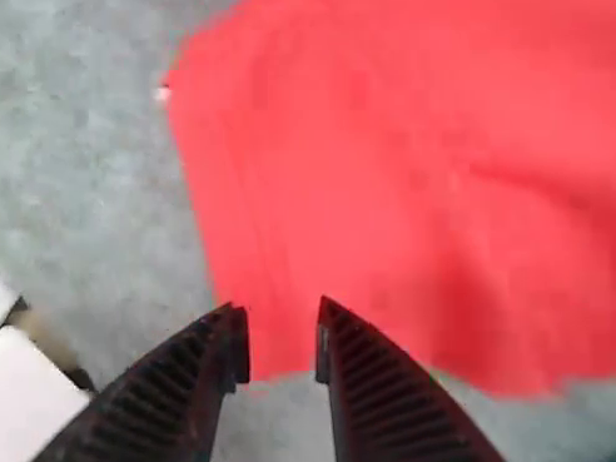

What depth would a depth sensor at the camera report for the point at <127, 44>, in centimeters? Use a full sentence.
The distance from the camera to the point at <127, 44> is 15.4 centimeters.
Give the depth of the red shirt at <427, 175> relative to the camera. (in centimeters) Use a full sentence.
From where the picture was taken, the red shirt at <427, 175> is about 16.7 centimeters away.
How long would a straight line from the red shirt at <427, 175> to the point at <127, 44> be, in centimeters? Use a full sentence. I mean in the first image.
The distance from the red shirt at <427, 175> to the point at <127, 44> is 9.2 centimeters.
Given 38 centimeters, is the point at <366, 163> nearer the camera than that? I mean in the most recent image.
yes
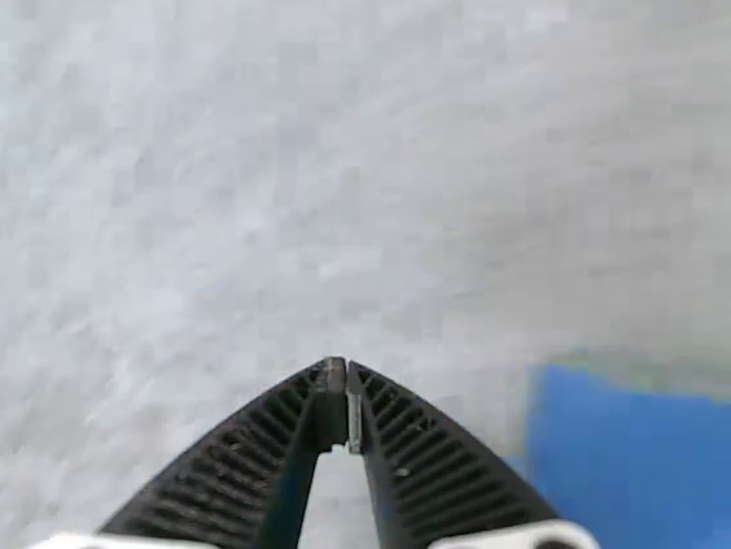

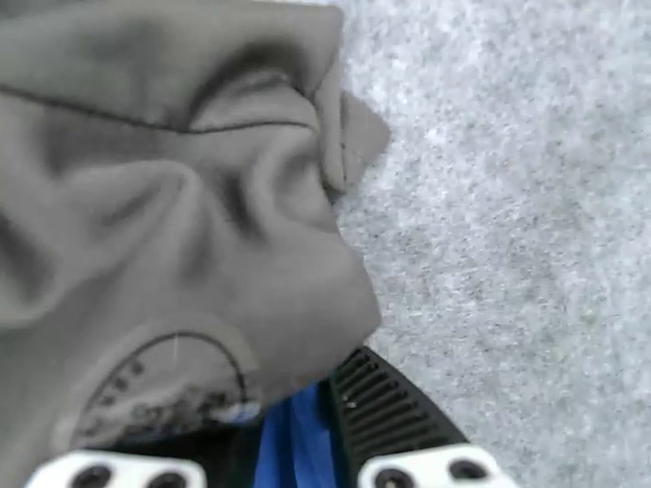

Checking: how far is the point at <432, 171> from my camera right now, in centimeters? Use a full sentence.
Measured from the camera, the point at <432, 171> is 11.6 centimeters away.
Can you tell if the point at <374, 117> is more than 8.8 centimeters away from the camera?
yes
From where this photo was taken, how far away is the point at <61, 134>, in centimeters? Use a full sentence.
The point at <61, 134> lies at roughly 10.0 centimeters from the camera.
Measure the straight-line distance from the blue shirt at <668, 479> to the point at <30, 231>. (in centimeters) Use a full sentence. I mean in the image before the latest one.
The straight-line distance between the blue shirt at <668, 479> and the point at <30, 231> is 22.3 centimeters.
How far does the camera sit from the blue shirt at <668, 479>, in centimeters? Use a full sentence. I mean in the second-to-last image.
In camera coordinates, the blue shirt at <668, 479> has a depth of 20.3 centimeters.
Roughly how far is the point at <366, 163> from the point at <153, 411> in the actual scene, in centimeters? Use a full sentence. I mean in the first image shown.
From the point at <366, 163> to the point at <153, 411> it is 9.9 centimeters.
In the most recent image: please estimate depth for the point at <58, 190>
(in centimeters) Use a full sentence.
Relative to the camera, the point at <58, 190> sits at a depth of 10.1 centimeters.
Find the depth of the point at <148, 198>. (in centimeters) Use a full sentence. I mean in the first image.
The point at <148, 198> lies at roughly 17.6 centimeters from the camera.
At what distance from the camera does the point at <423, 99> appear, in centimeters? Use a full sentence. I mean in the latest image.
From where the picture was taken, the point at <423, 99> is about 11.0 centimeters away.
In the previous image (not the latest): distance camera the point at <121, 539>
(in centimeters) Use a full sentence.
The distance between the lens and the point at <121, 539> is 7.5 centimeters.
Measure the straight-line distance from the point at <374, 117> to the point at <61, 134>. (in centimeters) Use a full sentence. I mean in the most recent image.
Measured in 3D, the distance from the point at <374, 117> to the point at <61, 134> is 7.0 centimeters.
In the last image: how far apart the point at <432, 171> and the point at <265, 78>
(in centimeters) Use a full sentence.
The Euclidean distance from the point at <432, 171> to the point at <265, 78> measures 4.6 centimeters.
